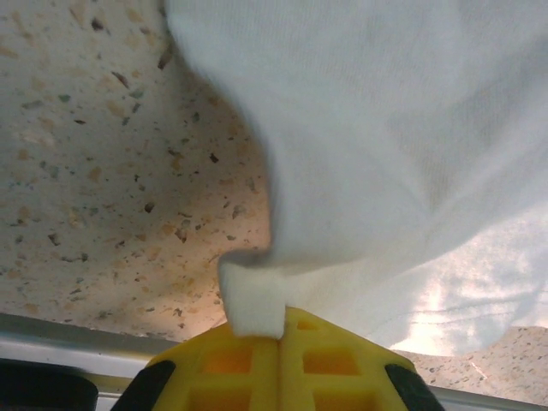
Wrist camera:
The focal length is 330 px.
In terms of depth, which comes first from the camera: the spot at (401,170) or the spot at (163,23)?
the spot at (163,23)

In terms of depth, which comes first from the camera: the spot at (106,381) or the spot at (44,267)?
the spot at (44,267)

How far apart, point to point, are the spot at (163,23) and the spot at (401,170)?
6.6cm

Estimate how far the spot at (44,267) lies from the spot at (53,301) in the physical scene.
1.1cm

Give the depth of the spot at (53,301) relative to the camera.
8.3cm

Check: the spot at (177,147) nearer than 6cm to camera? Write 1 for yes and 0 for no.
0

